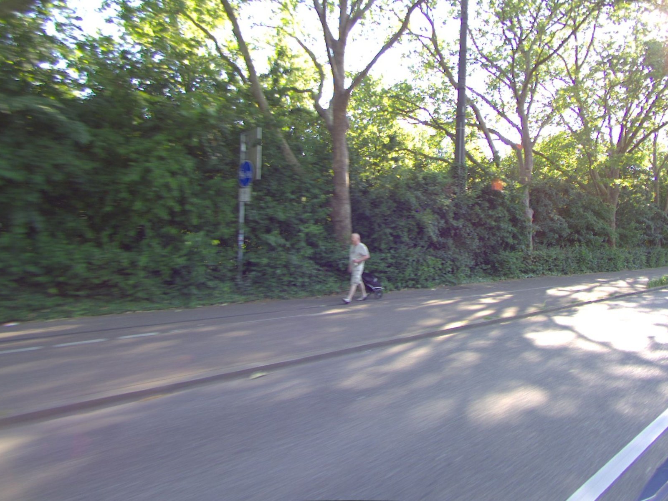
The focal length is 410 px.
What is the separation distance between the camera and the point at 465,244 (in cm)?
1574

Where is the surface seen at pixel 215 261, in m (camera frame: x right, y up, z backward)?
(-2.63, -0.25, -9.38)

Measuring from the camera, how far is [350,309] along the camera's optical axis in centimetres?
873

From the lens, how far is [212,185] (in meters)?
9.56

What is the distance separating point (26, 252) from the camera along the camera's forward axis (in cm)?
774

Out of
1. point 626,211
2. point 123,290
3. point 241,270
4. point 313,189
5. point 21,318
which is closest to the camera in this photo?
point 21,318

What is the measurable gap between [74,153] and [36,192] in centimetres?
103

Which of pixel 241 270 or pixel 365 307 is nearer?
pixel 365 307

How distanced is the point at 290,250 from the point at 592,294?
9199 mm

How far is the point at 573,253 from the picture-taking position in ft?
67.7

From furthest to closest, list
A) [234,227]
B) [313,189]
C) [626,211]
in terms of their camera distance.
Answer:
[626,211] > [313,189] > [234,227]

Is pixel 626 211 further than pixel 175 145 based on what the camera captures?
Yes

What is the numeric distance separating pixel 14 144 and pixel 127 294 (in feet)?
10.2

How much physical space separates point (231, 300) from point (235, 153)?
13.5ft

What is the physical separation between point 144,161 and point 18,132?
6.42ft

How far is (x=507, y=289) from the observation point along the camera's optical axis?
1303cm

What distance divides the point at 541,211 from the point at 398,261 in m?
10.8

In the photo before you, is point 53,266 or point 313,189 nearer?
point 53,266

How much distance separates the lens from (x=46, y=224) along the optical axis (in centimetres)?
797

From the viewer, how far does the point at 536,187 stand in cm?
2080

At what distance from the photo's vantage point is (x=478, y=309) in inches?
363

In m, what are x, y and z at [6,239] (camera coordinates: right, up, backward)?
(-5.44, 0.18, -7.15)

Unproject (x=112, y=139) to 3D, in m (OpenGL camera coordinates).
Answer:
(-4.38, 2.13, -8.43)
